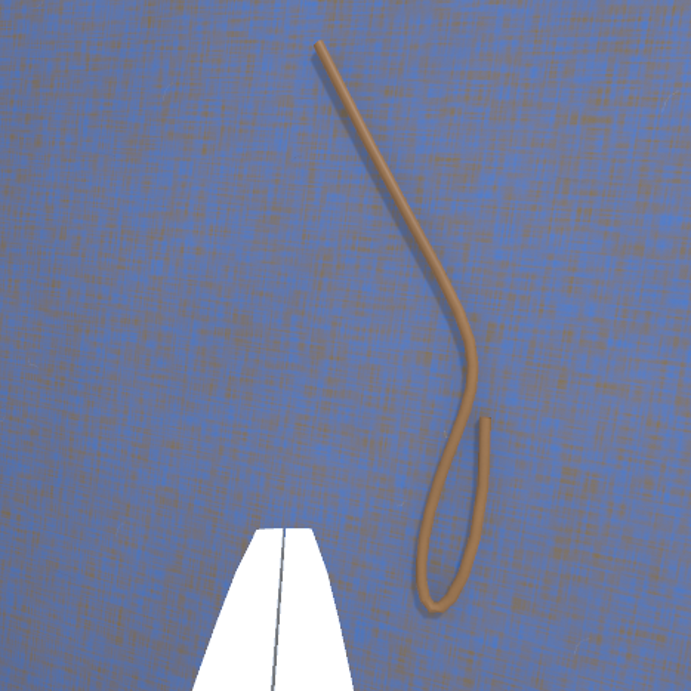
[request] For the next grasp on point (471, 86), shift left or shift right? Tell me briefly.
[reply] Relative to my fingers, point (471, 86) is on my right.
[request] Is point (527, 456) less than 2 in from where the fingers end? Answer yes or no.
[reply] No
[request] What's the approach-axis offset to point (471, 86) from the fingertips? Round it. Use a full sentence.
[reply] The forward distance from the fingertips along the gripper's pointing direction to point (471, 86) is 14 cm.
